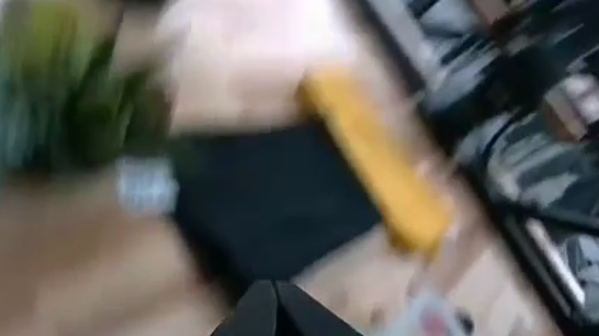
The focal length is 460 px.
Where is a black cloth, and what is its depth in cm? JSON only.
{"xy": [275, 206], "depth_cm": 40.0}
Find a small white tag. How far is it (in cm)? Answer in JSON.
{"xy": [146, 183], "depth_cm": 32.9}
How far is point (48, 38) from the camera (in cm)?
23.8
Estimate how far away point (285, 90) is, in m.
0.501
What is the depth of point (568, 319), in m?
0.651
